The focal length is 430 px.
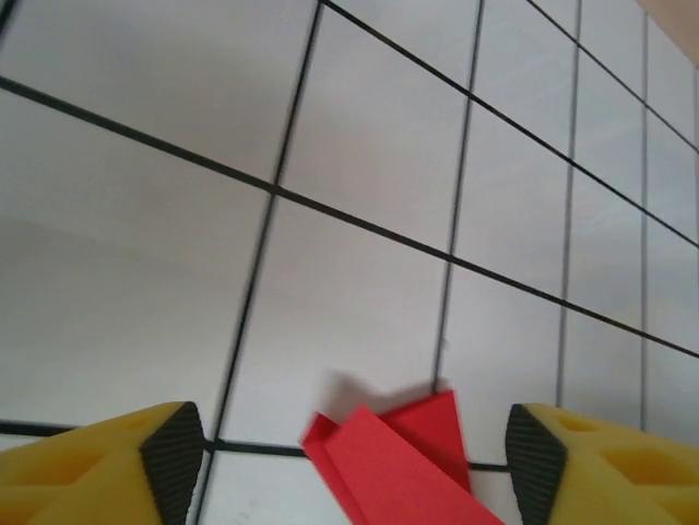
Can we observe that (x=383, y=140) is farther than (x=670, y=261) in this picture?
No

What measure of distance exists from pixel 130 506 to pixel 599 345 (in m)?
0.299

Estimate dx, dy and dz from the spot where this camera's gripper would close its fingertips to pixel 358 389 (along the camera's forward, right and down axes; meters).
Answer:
(0.093, 0.003, 0.020)

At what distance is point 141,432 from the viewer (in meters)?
0.076

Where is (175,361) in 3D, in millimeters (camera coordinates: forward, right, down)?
(151, -60, 34)

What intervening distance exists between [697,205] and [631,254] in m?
0.143

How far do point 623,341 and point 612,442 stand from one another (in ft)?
0.906

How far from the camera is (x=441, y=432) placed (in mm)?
204

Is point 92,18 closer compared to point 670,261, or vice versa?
point 92,18

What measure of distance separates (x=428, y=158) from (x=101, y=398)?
18.0 centimetres

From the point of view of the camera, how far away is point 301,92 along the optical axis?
19.1 centimetres

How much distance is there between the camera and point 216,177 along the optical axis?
0.167m

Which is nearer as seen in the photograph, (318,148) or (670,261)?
(318,148)

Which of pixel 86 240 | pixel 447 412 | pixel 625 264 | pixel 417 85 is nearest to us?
pixel 86 240

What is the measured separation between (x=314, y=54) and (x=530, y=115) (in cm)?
15.7

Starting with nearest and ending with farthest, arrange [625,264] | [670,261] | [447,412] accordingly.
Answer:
[447,412], [625,264], [670,261]

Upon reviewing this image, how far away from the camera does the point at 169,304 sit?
0.152 m

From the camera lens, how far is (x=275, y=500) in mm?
162

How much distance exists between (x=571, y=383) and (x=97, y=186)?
0.273 metres

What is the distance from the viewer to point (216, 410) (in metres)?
0.156

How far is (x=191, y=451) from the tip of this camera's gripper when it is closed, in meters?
0.035

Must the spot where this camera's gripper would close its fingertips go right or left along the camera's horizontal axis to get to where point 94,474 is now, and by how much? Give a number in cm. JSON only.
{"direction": "left", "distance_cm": 4.0}

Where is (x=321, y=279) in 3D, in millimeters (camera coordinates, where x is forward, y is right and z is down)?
(185, -11, 6)

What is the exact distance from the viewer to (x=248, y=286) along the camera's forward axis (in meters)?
0.168

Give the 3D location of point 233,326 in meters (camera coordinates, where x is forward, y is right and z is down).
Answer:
(0.163, -0.043, 0.023)

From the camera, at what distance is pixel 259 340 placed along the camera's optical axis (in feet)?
0.548

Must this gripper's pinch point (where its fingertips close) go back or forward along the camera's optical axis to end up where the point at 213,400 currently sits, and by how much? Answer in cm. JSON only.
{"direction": "forward", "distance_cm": 6.2}
